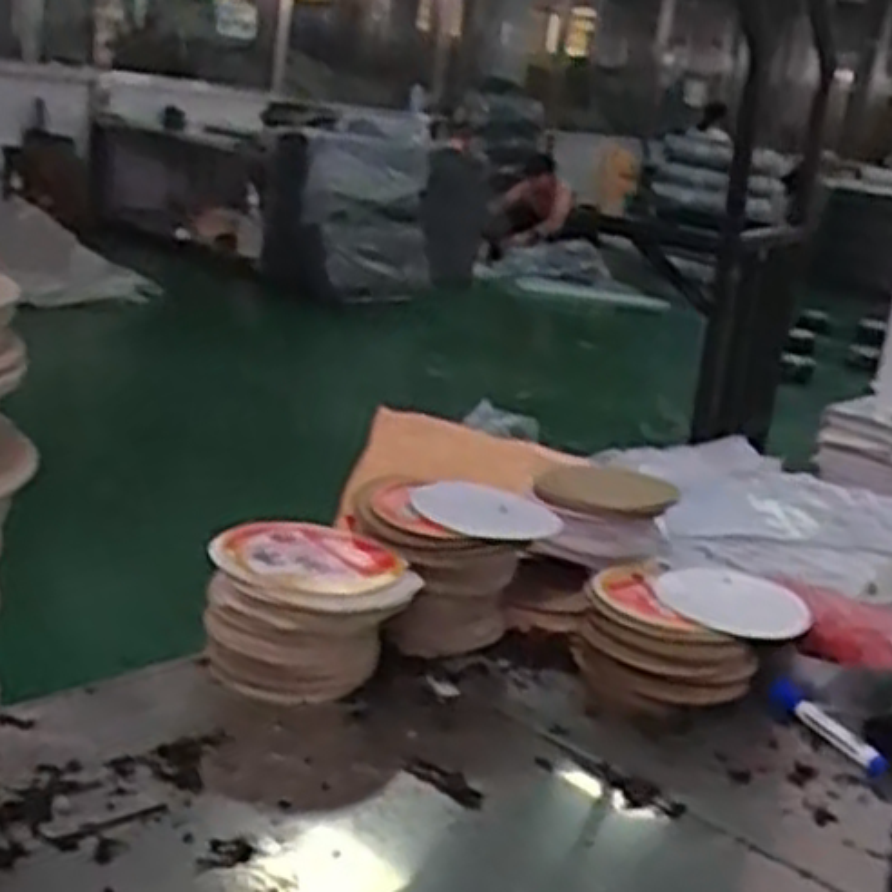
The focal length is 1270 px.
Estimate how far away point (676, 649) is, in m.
1.085
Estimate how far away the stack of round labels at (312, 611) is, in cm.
103.7
